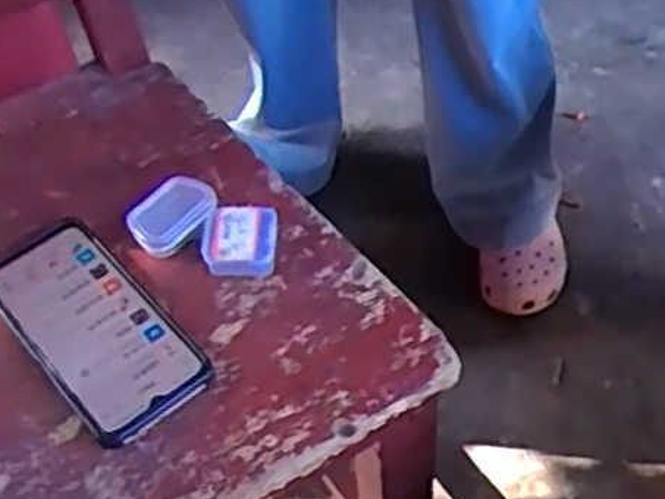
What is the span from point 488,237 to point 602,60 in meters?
0.547

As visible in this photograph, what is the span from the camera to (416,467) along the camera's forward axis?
0.613 meters

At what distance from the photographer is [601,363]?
3.626 ft

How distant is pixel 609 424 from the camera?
104.6cm

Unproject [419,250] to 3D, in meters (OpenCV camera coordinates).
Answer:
(0.119, 0.001, 1.269)

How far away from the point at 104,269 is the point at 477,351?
0.642m

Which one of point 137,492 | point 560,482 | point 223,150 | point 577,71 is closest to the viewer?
point 137,492

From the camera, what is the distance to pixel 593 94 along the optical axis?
1.514m

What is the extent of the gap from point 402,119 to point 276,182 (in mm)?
974

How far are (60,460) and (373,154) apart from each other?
96.0 cm

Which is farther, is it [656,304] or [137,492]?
[656,304]

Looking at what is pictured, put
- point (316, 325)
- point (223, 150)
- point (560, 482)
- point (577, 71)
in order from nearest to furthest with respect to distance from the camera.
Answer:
point (316, 325), point (223, 150), point (560, 482), point (577, 71)

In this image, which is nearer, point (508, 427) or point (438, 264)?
point (508, 427)

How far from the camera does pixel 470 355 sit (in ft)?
3.693

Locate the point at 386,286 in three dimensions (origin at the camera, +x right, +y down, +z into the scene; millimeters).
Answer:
(35, 24, 587)

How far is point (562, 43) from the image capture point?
1635mm

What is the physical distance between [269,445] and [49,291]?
17.6 cm

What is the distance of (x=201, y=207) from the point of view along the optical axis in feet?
2.037

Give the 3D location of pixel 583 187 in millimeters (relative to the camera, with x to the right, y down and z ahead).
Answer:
(359, -89, 1324)

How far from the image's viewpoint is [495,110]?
3.635ft

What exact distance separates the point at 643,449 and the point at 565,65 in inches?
29.69

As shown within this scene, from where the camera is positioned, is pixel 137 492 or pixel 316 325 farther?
pixel 316 325

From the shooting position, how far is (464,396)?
3.477 ft
